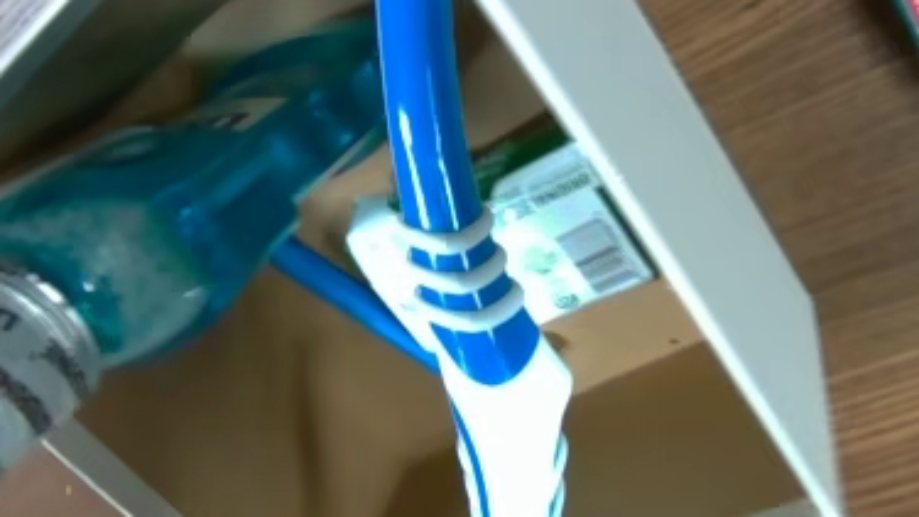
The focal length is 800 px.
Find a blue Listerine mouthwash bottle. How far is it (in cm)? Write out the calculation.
Position in the image: (106, 260)
Opposite edges: (37, 182), (164, 349)
Size in pixels = sqrt((164 - 37)^2 + (349 - 182)^2) = 210 px
True size ≈ 3.7 cm
Distance = focal length * true size / size in pixels = 800 * 3.7 / 210 = 14.1 cm
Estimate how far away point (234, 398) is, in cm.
29.3
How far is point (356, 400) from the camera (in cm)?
33.5
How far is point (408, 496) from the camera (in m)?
0.332
